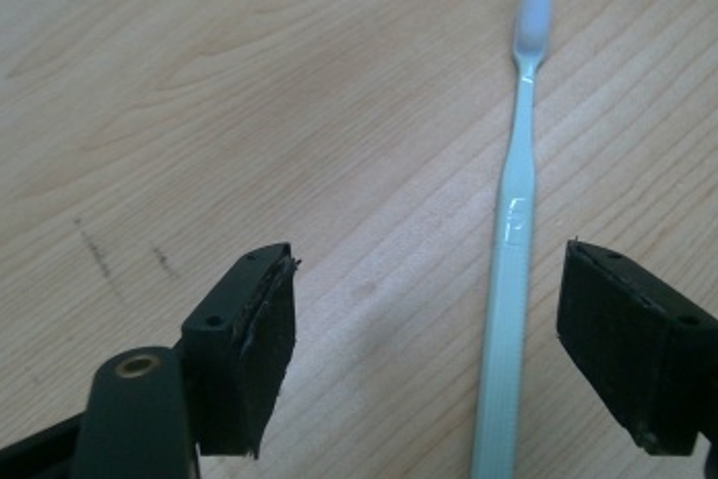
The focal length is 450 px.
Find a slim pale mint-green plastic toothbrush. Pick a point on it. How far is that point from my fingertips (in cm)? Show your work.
Where the fingertips would meet: pixel (418, 277), depth ≈ 11.4 cm
Slim pale mint-green plastic toothbrush: pixel (494, 459), depth ≈ 13.9 cm
Ahead = object depth − fingertip depth = 13.9 − 11.4 = 2.5 cm
Right of the fingertips ≈ 2.6 cm
Down from the fingertips ≈ 5.9 cm
Distance = √(ahead² + right² + down²) = √(2.5² + 2.6² + 5.9²) = 6.9 cm
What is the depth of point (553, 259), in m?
0.155
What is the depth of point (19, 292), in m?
0.175
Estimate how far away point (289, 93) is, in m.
0.182
